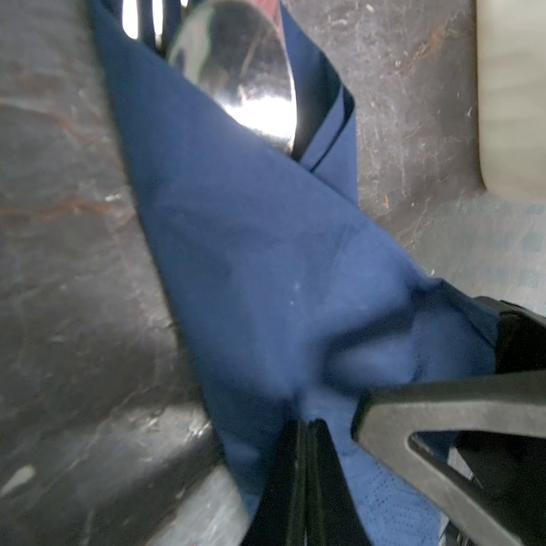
### Which way must the camera pan, left or right, for the fork at (130, 18) to leave the frame without ever passing the middle?
right

### If the camera were pointing due north, would the shiny spoon at (243, 80) be east or west of the fork at (130, 18)?
east

